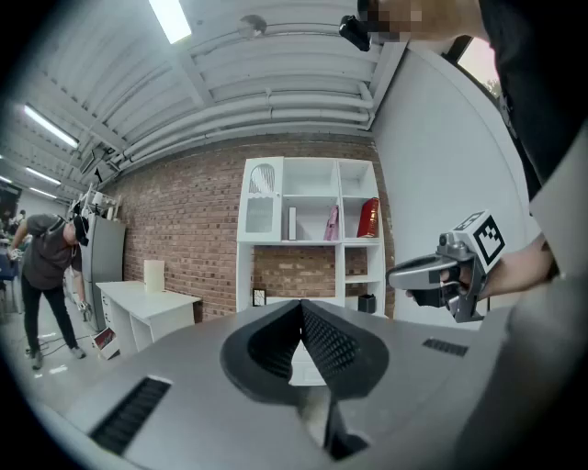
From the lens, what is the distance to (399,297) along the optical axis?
3.159 feet

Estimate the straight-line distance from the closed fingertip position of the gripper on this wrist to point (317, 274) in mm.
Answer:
1081

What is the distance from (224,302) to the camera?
1127 mm

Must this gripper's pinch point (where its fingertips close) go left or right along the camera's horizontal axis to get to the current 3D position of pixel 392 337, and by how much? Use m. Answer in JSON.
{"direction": "right", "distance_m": 0.035}

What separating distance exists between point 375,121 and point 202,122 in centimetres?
198.7

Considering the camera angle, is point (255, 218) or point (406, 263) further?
point (255, 218)

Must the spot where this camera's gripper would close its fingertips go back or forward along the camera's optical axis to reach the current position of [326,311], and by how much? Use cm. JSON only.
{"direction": "back", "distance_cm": 2.4}

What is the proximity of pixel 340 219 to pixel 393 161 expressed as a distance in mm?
858

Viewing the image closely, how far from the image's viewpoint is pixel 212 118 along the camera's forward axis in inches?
44.88

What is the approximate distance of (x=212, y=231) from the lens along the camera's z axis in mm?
1233

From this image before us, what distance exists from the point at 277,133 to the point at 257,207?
1.070m

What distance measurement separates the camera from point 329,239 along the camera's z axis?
0.884m

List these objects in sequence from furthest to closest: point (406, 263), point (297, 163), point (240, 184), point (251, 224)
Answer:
point (240, 184)
point (297, 163)
point (251, 224)
point (406, 263)

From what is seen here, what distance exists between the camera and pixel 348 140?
4.334ft

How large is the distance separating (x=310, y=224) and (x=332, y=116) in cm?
108.6

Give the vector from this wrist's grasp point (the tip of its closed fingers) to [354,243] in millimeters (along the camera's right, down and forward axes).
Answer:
(372, 9, 747)

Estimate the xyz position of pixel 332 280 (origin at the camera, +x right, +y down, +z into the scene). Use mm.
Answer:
(311, 393, 1124)

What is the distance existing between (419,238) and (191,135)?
8.306 feet

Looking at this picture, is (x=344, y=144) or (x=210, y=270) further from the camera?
(x=344, y=144)

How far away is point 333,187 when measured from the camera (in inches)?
40.06

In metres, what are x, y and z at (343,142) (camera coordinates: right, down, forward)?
(0.523, -1.004, 1.319)

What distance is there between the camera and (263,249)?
118.6cm

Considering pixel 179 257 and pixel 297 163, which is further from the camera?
pixel 179 257

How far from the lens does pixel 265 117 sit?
3.701 feet

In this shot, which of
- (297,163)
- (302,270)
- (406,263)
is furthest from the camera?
(302,270)

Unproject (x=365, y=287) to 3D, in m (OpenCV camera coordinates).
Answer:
(0.575, 0.443, 1.034)

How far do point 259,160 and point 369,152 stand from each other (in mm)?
1177
